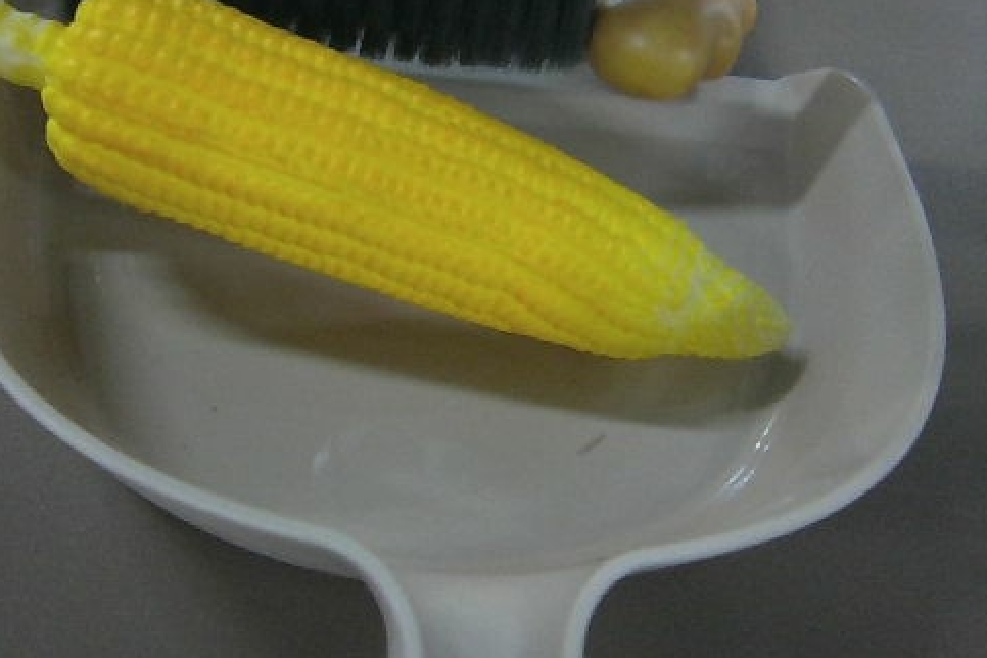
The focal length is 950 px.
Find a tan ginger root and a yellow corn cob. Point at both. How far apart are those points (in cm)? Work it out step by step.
Tan ginger root: at (673, 25), depth ≈ 26.3 cm
Yellow corn cob: at (197, 113), depth ≈ 20.2 cm
Offset in the image plane ≈ 12.3 cm
Depth offset = 26.3 - 20.2 = 6.1 cm
Distance = √(offset in the image plane² + depth offset²) = √(12.3² + 6.1²) = 13.7 cm
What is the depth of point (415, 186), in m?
0.21
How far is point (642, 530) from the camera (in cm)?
22.2
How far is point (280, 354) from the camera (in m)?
0.23
